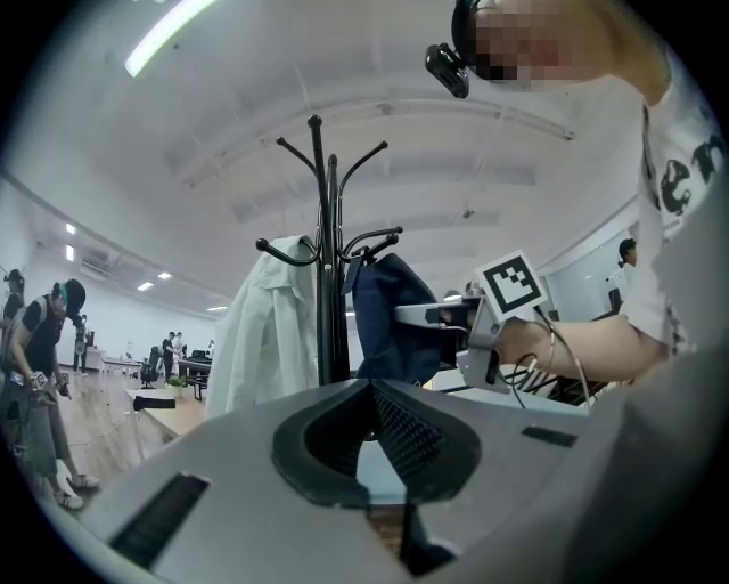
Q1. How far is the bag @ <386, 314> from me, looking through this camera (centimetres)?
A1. 23.8 centimetres

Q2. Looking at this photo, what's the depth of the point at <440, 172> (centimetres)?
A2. 231.6 centimetres

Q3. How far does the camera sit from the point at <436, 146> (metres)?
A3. 1.894 metres

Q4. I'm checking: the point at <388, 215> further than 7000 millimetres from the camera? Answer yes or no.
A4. no

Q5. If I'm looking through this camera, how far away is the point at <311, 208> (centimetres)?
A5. 285.2 centimetres

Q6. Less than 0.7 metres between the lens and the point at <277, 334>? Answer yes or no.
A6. yes

